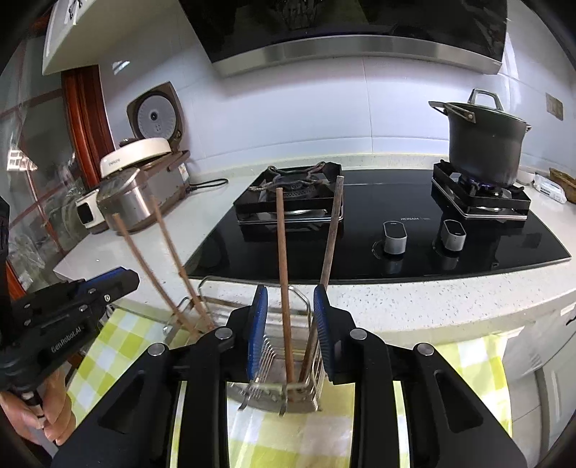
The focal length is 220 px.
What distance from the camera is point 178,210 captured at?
63.0 cm

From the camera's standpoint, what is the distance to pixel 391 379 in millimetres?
54

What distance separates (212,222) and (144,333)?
11.95 inches

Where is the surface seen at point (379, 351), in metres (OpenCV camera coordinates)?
(0.032, 0.041, 0.067)

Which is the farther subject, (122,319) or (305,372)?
(122,319)

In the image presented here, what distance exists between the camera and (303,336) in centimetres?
22.8

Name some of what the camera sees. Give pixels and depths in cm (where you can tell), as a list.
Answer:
- wire utensil rack (284, 389)
- yellow checked tablecloth (119, 346): 33.1 cm

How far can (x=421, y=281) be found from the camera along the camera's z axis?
0.832 feet

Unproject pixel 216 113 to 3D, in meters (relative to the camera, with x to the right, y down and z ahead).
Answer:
(-0.258, -0.444, 0.672)

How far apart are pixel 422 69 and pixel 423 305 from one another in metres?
0.70

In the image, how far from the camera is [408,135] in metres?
0.60

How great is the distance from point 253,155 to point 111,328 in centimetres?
70.0

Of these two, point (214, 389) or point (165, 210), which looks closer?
point (214, 389)

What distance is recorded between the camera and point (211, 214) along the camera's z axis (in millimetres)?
547

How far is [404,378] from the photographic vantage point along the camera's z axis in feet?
0.21

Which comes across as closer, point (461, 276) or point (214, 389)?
point (214, 389)

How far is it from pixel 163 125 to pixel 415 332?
926 mm

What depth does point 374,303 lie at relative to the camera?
24.4 centimetres
